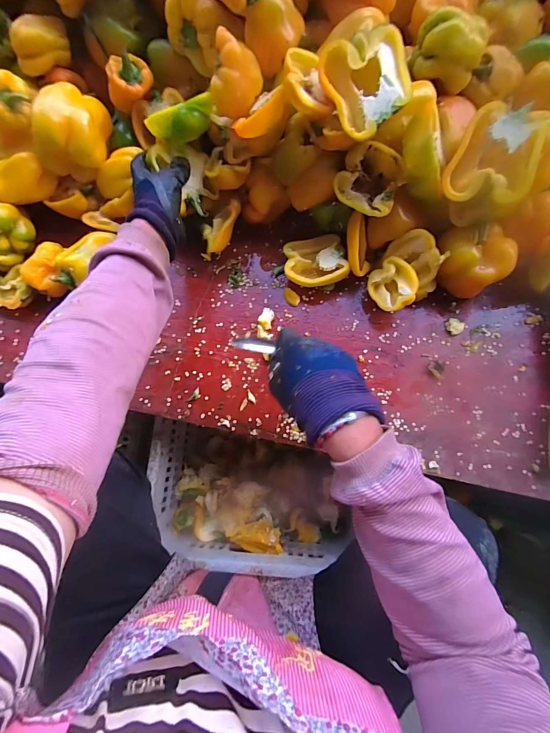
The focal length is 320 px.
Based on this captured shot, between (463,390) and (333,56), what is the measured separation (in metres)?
0.442

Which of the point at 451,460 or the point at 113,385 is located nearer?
the point at 113,385

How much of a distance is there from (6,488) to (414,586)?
0.292 metres

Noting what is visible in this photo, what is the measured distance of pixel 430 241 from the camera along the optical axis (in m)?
0.432

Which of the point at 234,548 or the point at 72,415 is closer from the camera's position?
the point at 72,415

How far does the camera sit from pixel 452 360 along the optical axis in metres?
0.457

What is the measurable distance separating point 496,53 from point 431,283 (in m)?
0.292

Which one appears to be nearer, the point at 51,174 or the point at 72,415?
the point at 72,415

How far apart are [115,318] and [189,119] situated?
0.973 feet

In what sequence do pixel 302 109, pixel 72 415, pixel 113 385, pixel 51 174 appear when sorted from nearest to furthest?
pixel 72 415 → pixel 113 385 → pixel 302 109 → pixel 51 174

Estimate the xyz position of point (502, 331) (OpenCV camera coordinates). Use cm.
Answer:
(33.0, -5.1, 46.7)

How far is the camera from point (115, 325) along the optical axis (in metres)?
0.312

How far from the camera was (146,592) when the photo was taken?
1.326ft

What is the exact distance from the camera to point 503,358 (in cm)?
46.0

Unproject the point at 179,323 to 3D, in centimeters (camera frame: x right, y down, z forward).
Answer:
(-14.9, -6.6, 49.9)

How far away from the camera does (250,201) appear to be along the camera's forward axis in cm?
49.6

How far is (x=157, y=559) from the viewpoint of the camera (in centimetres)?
42.6

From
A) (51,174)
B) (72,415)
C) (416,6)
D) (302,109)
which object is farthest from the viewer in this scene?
(51,174)

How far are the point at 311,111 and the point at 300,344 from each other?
0.304m

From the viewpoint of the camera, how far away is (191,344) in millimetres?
489

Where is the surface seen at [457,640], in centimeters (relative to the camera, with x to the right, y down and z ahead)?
(14.0, 21.0, 24.8)

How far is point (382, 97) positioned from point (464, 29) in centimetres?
13.7

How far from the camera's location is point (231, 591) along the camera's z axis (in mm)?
439
